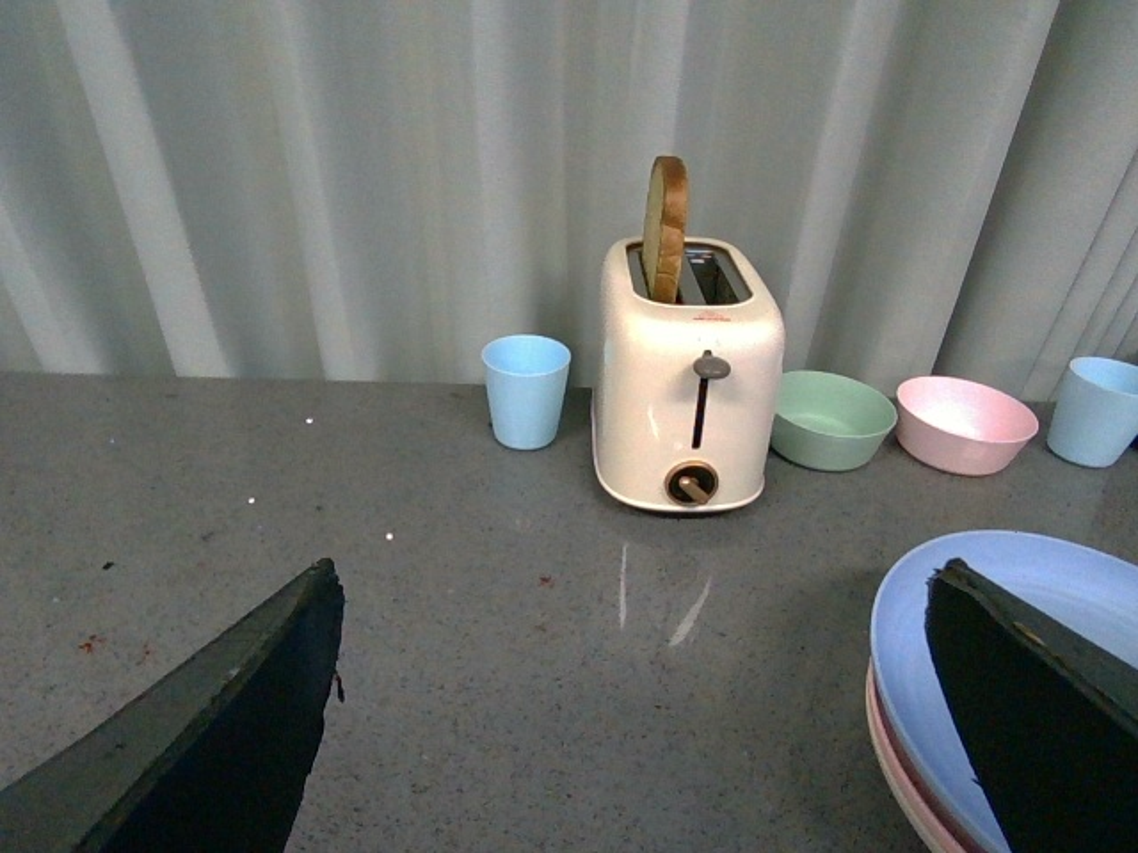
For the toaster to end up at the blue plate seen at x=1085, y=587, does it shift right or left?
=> Right
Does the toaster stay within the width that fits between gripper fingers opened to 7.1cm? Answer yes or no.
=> No
